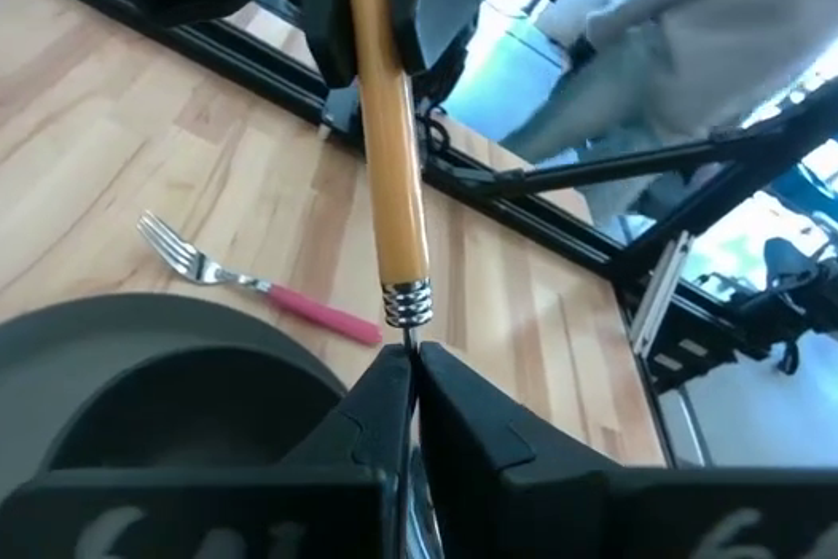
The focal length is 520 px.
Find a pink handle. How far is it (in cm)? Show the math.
Pixel: (290, 301)
Endpoints: (270, 293), (381, 338)
Apparent span = sqrt((381 - 270)^2 + (338 - 293)^2) = 120 px
True span ≈ 9.3 cm
Depth = focal length * true span / apparent span = 520 * 9.3 / 120 = 40.3 cm
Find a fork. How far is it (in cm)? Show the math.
Pixel: (195, 266)
Endpoints: (139, 232), (368, 345)
Apparent span = sqrt((368 - 139)^2 + (345 - 232)^2) = 255 px
True span ≈ 18.6 cm
Depth = focal length * true span / apparent span = 520 * 18.6 / 255 = 37.9 cm
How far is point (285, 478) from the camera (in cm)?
3.5
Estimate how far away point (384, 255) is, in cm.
9.4
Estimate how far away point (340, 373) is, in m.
0.372
